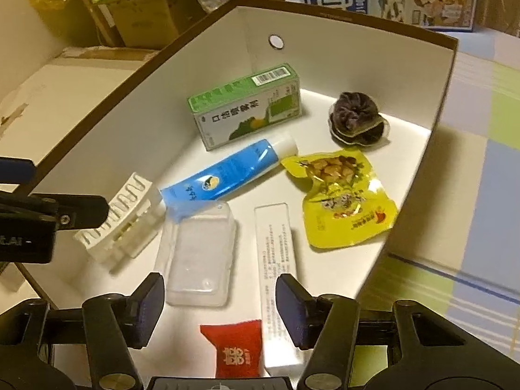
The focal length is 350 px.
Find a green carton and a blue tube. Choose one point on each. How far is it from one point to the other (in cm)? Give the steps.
Green carton: pixel (244, 105), depth ≈ 33.6 cm
Blue tube: pixel (225, 185), depth ≈ 32.2 cm
Difference in the image plane ≈ 8.1 cm
Depth difference = 33.6 - 32.2 = 1.4 cm
Total distance = sqrt(difference in the image plane^2 + depth difference^2) = sqrt(8.1^2 + 1.4^2) = 8.2 cm
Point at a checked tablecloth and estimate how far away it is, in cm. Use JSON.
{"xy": [512, 178], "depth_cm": 25.8}
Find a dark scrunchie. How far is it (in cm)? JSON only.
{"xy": [355, 117], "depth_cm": 30.9}
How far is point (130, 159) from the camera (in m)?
0.32
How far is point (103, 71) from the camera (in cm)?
113.6
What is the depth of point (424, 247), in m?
0.25
